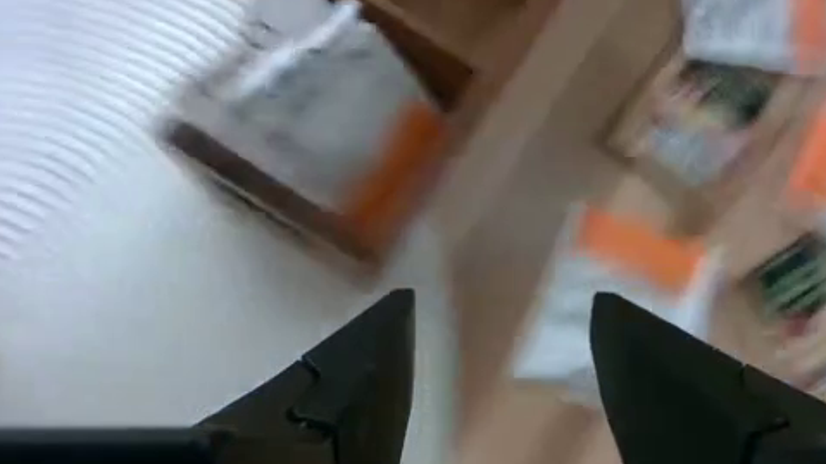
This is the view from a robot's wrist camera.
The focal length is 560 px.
Input: Guess how far the orange-and-white sachet at pixel <323, 107> is from the lens.
A) 6.9 inches
B) 9.7 inches
C) 13.6 inches
Output: A)
Input: In gripper-forward terms, how far away is the white disc at pixel <47, 219> from the tips?
A) 8.8 inches
B) 5.8 inches
C) 3.8 inches
Output: C)
Input: Move the jaws to point at the orange-and-white sachet at pixel <323, 107>: how far each way?
A) right 2.1 inches, then up 1.2 inches
B) left 2.1 inches, then down 1.2 inches
C) right 2.1 inches, then down 1.2 inches
D) left 2.1 inches, then up 1.2 inches
Output: D)
Input: What lateral offset separates the white disc at pixel <47, 219> from the gripper's fingertips?
A) left 6.5 inches
B) right 6.5 inches
Output: A)
